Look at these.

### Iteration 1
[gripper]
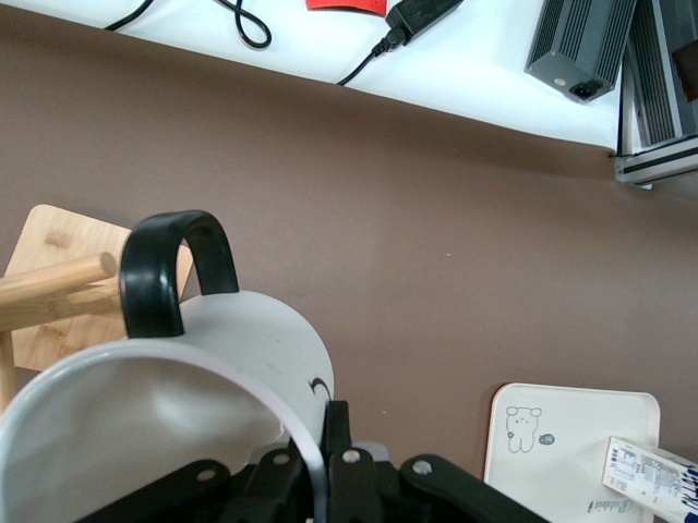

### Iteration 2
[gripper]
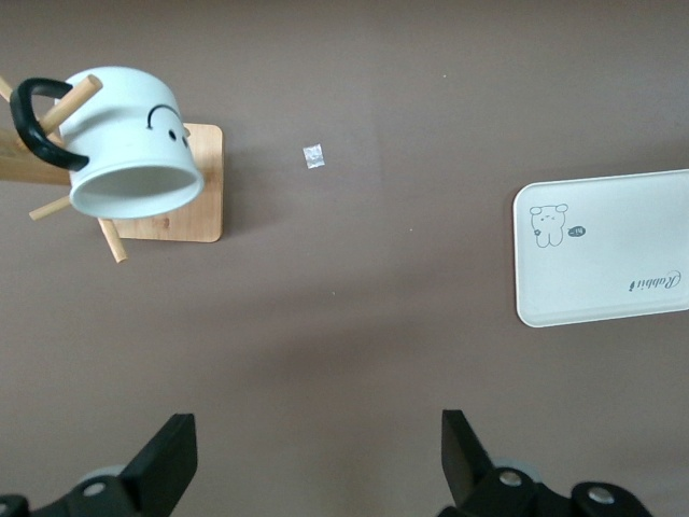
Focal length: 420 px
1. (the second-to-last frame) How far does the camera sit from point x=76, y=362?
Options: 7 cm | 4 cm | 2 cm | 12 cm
12 cm
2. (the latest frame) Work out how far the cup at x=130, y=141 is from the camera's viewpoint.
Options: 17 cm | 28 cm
28 cm
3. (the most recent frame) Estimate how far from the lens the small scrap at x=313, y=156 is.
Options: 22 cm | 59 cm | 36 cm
59 cm
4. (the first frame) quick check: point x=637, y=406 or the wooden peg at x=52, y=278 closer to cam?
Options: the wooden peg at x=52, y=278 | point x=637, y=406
the wooden peg at x=52, y=278
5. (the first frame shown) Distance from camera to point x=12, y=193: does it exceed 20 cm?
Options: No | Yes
Yes
